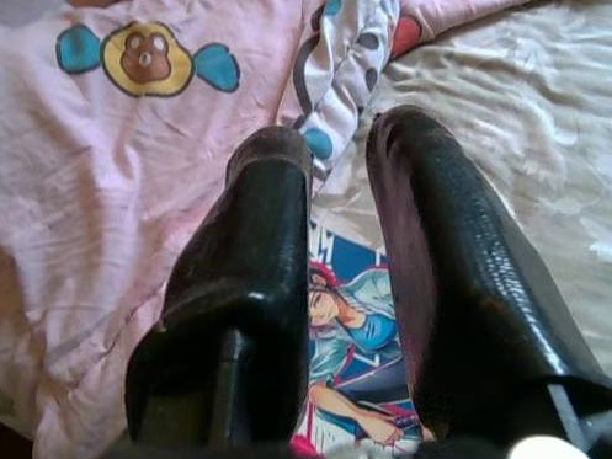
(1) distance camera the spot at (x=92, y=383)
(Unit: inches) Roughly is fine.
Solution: 13 inches
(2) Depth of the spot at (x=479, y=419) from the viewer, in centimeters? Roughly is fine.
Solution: 8 centimeters
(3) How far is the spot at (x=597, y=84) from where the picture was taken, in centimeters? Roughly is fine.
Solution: 45 centimeters
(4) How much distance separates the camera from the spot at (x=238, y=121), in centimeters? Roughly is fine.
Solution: 41 centimeters
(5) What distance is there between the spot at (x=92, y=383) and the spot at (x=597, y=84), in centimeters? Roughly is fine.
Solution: 50 centimeters
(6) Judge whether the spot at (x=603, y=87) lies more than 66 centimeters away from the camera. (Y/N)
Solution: N
